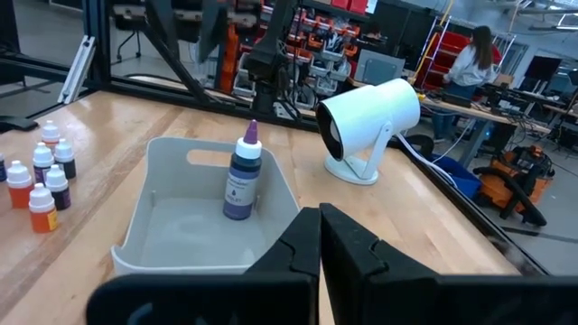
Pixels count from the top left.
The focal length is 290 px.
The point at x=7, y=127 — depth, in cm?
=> About 41.2 centimeters.
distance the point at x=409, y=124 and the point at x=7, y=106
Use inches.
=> About 108.0 inches.
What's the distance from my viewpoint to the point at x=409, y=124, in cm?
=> About 48.8 centimeters.
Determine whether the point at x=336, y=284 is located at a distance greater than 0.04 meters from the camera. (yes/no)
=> Yes.
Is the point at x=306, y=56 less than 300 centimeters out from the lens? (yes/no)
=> Yes.
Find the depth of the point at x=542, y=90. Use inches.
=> About 141.0 inches.
